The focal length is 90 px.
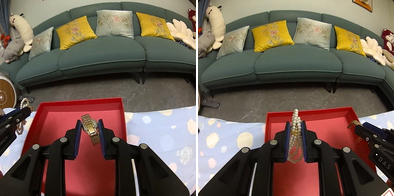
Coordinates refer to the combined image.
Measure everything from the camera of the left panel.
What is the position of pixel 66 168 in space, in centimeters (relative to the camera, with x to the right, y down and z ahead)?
(-6.7, 16.2, 16.0)

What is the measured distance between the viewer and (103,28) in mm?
788

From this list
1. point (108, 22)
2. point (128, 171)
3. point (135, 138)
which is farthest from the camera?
point (108, 22)

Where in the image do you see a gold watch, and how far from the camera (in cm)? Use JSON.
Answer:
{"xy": [90, 128], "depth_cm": 12.4}

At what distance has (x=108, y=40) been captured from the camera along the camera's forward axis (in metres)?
0.72

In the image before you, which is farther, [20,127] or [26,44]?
[26,44]

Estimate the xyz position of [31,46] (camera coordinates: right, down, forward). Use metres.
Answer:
(-0.966, -0.773, 0.943)

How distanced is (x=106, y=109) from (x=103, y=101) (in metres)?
0.03

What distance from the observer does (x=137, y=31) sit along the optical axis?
0.78 metres

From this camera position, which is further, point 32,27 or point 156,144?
point 32,27

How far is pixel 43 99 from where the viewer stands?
0.94 meters

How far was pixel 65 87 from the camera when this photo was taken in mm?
1010

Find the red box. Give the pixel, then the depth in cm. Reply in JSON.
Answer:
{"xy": [59, 120], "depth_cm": 25.4}

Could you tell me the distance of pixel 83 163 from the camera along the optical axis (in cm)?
16.5

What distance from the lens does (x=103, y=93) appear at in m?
0.84

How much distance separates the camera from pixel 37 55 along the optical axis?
36.22 inches

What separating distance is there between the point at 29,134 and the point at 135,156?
0.25 m

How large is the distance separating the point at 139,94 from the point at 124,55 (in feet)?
1.18

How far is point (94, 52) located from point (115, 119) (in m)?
0.56
